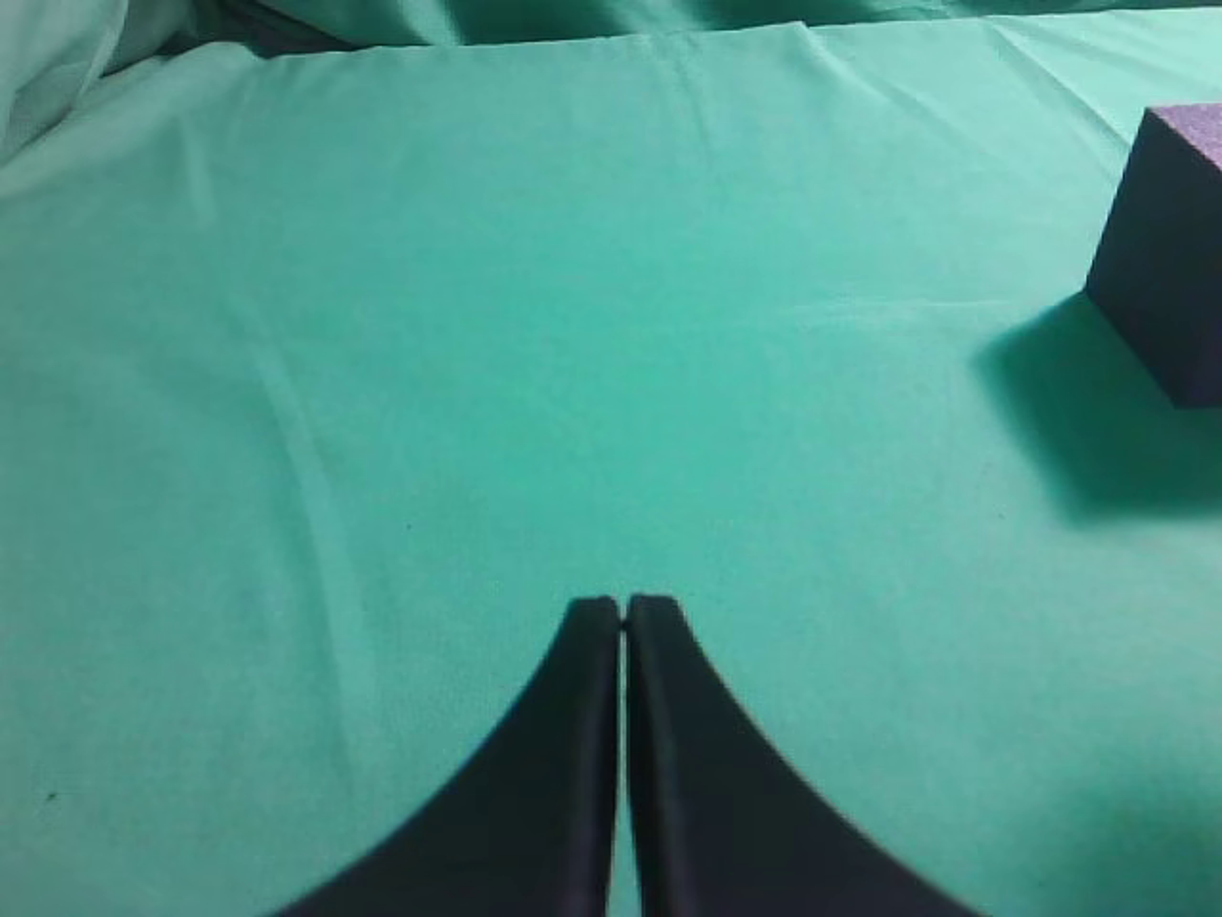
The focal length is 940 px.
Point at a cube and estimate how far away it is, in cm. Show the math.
Location: (1169, 258)
Edge pixels: (1152, 107), (1152, 377)
Span in the image = 377 - 107 = 270 px
Real span: about 9.6 cm
Depth = focal length * real span / span in the image = 940 * 9.6 / 270 = 33.4 cm
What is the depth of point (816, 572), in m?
0.283
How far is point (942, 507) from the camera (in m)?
0.301
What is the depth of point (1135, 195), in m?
0.344
